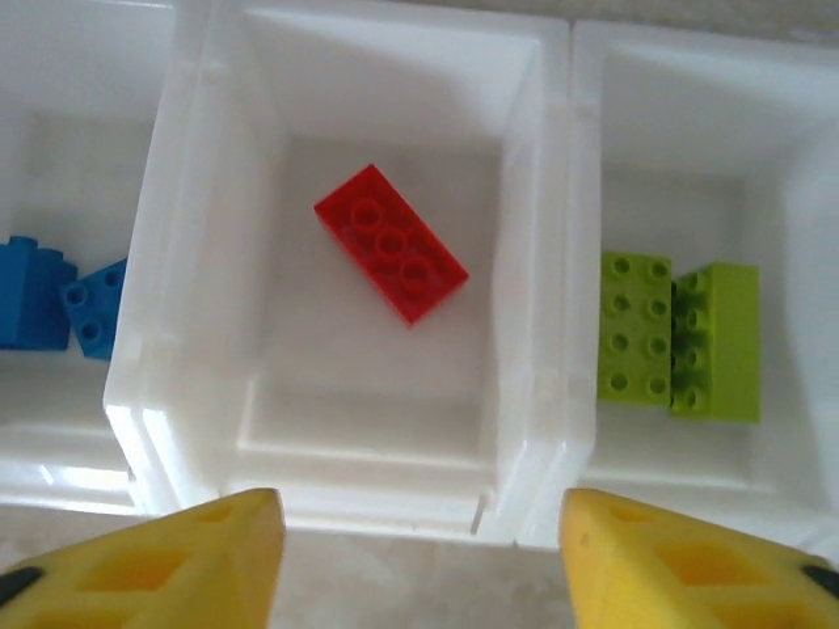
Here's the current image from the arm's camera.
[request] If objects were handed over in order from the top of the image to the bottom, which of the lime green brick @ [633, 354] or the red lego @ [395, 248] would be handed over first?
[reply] The red lego
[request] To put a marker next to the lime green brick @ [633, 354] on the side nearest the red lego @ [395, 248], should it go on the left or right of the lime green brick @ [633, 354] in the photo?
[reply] Left
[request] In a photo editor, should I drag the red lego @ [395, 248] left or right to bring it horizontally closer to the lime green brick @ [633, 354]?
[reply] Right
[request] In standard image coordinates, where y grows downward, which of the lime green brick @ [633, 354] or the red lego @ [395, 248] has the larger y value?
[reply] The lime green brick
